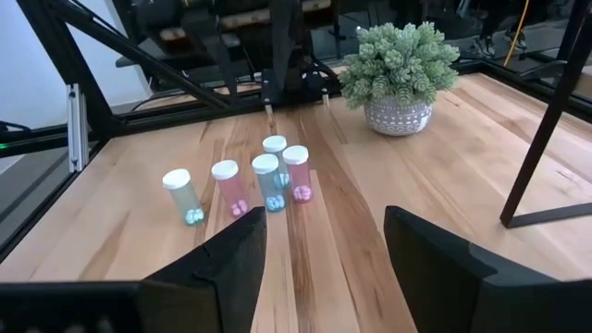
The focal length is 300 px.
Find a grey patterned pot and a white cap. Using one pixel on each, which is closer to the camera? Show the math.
Grey patterned pot: pixel (395, 120), depth ≈ 39.6 cm
White cap: pixel (294, 154), depth ≈ 30.9 cm
Compare the depths: 30.9 < 39.6
Answer: white cap
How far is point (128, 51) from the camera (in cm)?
48.9
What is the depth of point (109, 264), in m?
0.30
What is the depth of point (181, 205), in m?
0.32
